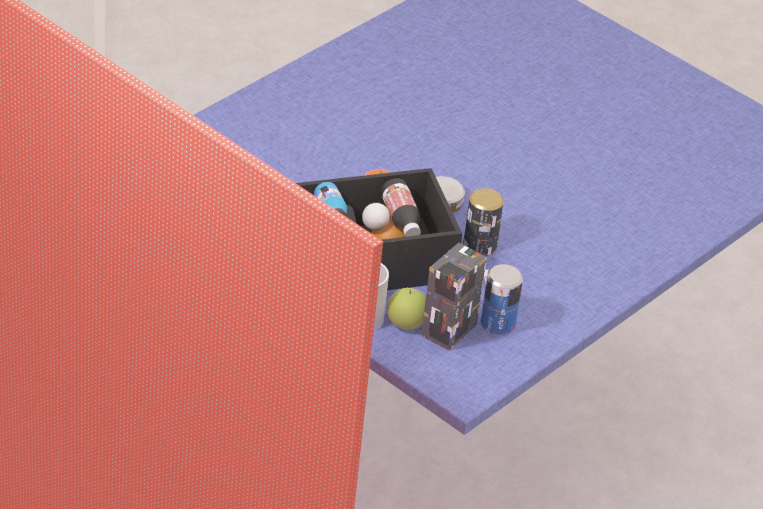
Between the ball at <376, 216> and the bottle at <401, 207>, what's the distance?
0.05 m
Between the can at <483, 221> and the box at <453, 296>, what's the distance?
0.28 m
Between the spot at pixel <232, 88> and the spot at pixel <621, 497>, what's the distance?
1.69 m
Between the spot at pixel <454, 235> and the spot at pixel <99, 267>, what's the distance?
0.67 m
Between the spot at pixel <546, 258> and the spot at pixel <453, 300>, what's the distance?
0.37 m
